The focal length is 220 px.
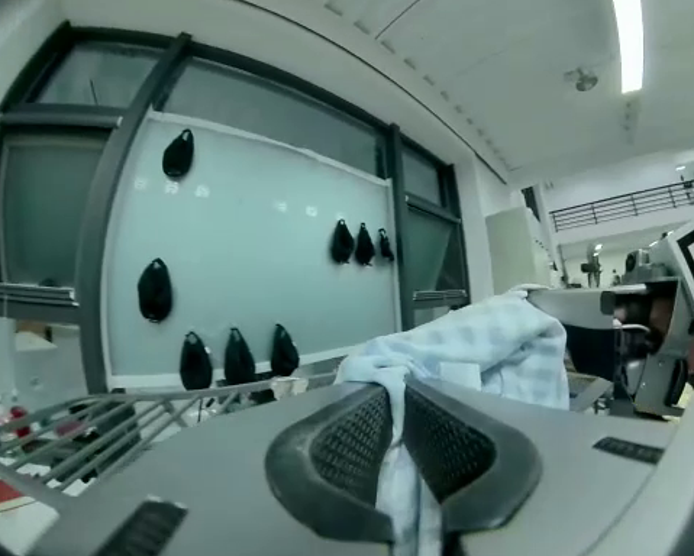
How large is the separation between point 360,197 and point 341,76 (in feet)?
2.949

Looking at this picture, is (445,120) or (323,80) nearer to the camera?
(323,80)

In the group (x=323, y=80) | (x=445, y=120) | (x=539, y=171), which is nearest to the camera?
(x=323, y=80)

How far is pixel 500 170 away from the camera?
2.260 m

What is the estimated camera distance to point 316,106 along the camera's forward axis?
4.584 feet

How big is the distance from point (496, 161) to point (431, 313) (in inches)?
85.63

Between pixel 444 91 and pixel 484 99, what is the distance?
416 millimetres

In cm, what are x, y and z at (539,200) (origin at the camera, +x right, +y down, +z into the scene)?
(584.4, -241.3, 486.6)

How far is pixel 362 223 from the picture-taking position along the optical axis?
4.749 feet

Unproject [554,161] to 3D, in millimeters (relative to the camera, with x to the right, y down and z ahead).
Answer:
(2691, -1581, 1867)

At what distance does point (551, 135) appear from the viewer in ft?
5.050

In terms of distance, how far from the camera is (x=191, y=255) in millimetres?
935

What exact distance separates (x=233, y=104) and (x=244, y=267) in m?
1.008

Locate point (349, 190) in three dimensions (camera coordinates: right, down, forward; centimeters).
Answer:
(0.7, -59.6, 143.3)

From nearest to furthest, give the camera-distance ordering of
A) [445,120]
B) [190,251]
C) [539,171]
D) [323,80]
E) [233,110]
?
[190,251] → [233,110] → [323,80] → [445,120] → [539,171]

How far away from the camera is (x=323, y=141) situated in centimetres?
140.9

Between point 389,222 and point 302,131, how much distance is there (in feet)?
2.930

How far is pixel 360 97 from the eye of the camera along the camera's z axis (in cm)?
138.3

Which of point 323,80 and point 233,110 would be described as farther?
point 323,80

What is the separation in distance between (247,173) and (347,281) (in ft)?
2.743

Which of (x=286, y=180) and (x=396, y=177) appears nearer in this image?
(x=286, y=180)

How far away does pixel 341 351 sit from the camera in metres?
1.276

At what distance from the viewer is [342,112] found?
1.491 m
